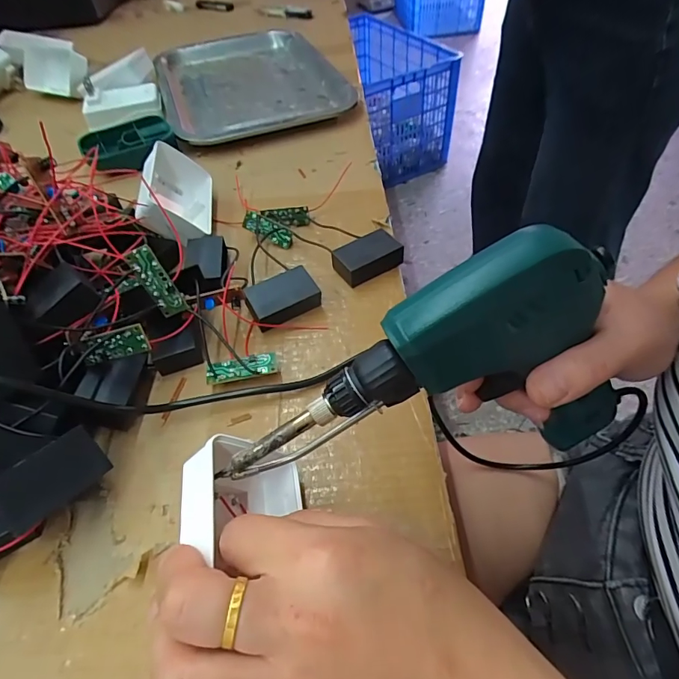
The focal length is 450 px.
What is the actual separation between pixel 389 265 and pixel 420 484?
169mm

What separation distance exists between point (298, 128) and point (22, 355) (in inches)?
14.55

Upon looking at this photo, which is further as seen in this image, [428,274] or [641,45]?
[428,274]

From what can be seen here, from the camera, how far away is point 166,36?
944mm

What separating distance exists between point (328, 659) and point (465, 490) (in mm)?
268

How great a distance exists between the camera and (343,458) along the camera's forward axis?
0.811ft

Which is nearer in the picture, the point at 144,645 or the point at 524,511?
the point at 144,645

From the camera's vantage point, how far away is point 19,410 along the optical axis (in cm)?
23.0

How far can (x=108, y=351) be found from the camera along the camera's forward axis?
10.16 inches

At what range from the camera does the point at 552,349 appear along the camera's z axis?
20.4cm

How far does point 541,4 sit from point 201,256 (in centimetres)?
67.0

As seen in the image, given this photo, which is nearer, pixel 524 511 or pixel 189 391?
pixel 189 391

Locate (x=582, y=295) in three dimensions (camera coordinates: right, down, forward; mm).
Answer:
(101, -19, 186)

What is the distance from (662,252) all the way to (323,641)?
185.9 centimetres

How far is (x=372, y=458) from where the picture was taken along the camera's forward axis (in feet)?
0.81

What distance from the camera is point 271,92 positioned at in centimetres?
57.3

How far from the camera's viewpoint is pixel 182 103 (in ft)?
1.85

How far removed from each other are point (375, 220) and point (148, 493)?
0.885ft

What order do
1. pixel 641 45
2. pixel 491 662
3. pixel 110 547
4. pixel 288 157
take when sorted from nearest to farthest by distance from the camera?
pixel 491 662 → pixel 110 547 → pixel 288 157 → pixel 641 45

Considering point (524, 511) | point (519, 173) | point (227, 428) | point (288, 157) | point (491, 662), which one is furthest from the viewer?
point (519, 173)

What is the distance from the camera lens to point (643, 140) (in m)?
0.65

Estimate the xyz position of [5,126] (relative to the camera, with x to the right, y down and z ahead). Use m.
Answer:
(-0.429, -0.273, 0.575)

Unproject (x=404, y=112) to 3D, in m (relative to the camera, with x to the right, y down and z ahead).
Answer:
(0.261, -0.917, 1.806)
